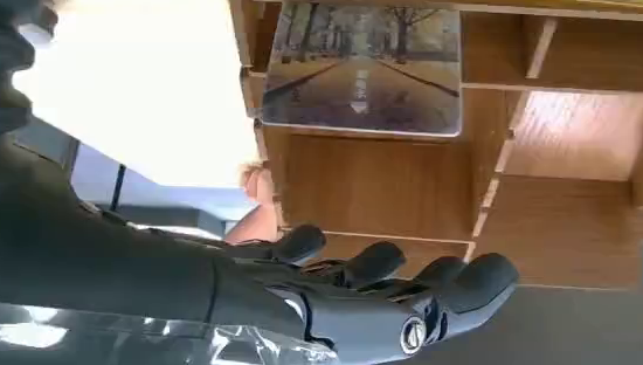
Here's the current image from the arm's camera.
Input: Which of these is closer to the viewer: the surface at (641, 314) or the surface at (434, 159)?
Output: surface at (434, 159)
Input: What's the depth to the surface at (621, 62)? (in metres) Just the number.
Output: 0.160
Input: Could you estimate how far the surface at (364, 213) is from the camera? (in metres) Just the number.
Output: 0.251
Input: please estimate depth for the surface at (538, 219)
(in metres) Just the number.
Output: 0.265
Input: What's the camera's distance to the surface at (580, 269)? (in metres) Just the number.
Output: 0.254
